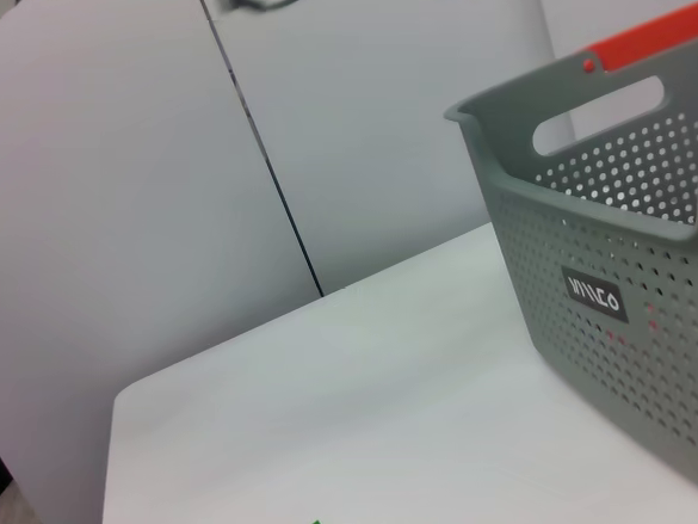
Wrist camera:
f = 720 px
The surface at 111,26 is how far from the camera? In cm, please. Around 73.8 cm
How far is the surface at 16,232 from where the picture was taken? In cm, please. Around 76.5 cm
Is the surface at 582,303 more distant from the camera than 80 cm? Nope
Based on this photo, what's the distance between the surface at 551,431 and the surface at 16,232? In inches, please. Around 22.9 in
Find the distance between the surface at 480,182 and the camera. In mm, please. Around 485 mm
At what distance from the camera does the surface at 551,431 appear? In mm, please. Around 463 mm
